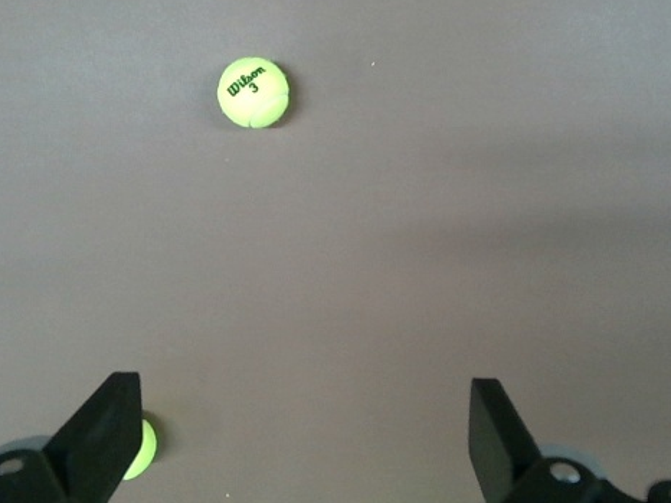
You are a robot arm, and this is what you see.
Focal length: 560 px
The straight-line distance between the gripper tips and the yellow-green felt tennis ball at (252, 84) is 39.9 cm.
